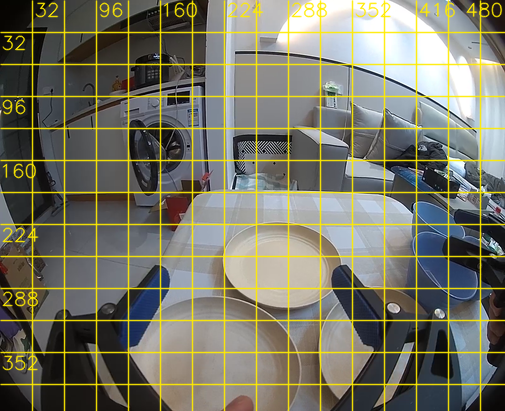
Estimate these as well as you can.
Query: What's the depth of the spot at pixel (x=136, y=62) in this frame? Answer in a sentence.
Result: The spot at pixel (x=136, y=62) sits 90.3 cm from the camera.
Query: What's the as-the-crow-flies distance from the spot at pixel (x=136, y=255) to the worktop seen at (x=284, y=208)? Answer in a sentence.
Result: A string stretched from the spot at pixel (x=136, y=255) to the worktop seen at (x=284, y=208) would measure 88.7 cm.
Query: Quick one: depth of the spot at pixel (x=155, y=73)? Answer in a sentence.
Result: From where the picture was taken, the spot at pixel (x=155, y=73) is about 96.8 cm away.
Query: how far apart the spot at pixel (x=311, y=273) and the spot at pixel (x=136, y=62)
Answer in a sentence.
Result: The segment joining the spot at pixel (x=311, y=273) and the spot at pixel (x=136, y=62) has a length of 160.8 cm.
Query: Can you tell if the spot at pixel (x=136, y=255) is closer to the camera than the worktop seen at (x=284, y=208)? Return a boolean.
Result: false
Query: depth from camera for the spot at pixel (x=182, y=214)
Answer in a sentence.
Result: In this image, the depth of the spot at pixel (x=182, y=214) is roughly 105.5 cm.
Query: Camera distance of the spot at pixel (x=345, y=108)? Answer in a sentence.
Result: From the lens, the spot at pixel (x=345, y=108) is about 144.9 cm away.
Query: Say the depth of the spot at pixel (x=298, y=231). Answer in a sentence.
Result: Along the camera's viewing axis, the spot at pixel (x=298, y=231) is 38.1 cm out.
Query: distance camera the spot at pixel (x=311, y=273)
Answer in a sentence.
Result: Seen from the camera, the spot at pixel (x=311, y=273) lies at a depth of 30.6 cm.
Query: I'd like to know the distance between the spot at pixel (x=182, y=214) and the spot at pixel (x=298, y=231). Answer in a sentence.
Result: A string stretched from the spot at pixel (x=182, y=214) to the spot at pixel (x=298, y=231) would measure 83.2 cm.
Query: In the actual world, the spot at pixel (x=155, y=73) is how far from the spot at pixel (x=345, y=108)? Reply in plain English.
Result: Straight-line distance, the spot at pixel (x=155, y=73) to the spot at pixel (x=345, y=108): 160.0 cm.
